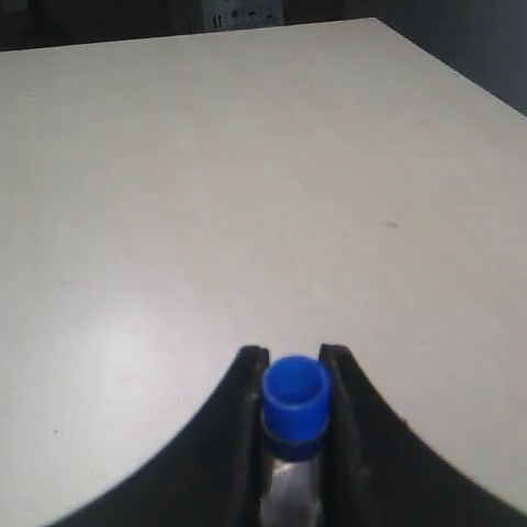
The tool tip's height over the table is 5 inches.
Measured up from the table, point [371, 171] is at 0 inches.
